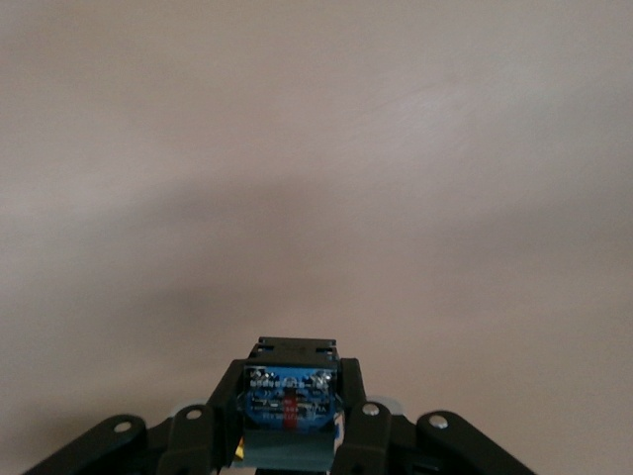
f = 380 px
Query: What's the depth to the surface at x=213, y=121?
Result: 328 millimeters
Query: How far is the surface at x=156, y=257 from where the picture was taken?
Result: 350 millimeters
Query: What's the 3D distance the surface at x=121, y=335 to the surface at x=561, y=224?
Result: 425 millimeters
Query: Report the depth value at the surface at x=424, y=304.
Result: 361 millimeters
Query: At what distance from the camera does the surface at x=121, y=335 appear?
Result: 364 millimeters
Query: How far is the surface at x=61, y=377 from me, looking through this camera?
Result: 372 millimeters
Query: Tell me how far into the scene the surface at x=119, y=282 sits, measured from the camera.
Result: 355 millimeters
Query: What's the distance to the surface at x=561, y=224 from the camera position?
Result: 346 millimeters
